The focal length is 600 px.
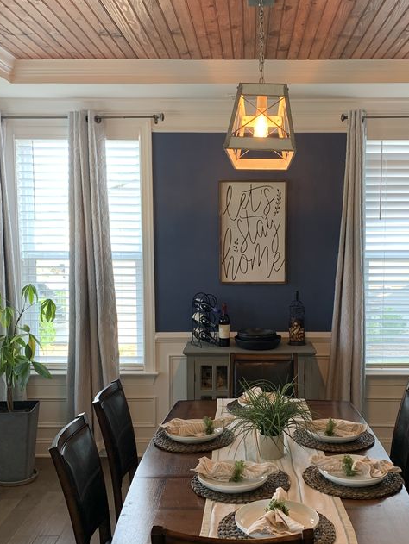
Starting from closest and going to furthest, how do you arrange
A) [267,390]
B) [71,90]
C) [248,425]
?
[248,425] < [267,390] < [71,90]

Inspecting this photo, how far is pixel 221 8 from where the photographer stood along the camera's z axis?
112 inches

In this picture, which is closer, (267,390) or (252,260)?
(267,390)

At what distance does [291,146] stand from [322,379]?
2359 millimetres

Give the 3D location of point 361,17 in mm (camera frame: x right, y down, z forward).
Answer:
(776, -1251, 2933)

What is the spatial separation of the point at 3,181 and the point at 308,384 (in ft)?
8.28

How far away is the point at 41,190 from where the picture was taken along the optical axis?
447 centimetres

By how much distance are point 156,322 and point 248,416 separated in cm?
224

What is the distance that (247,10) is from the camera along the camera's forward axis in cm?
286

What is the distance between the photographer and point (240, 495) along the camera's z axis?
6.40 feet

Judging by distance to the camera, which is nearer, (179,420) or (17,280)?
(179,420)

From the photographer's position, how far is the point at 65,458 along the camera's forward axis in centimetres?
197

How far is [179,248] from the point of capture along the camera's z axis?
173 inches

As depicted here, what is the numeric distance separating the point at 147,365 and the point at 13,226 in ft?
4.60

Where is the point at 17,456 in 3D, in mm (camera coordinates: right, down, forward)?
(-1209, 1203, 3930)

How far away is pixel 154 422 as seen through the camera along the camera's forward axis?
445 centimetres

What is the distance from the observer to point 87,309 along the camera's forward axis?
14.1 feet

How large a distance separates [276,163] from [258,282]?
1.90 m

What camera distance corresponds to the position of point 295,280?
4.34 m

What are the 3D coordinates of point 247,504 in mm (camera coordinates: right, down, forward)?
(134, 732, 1840)

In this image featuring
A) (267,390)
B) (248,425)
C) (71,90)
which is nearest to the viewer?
(248,425)

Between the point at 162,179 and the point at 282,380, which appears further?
the point at 162,179

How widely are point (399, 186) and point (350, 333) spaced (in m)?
1.14
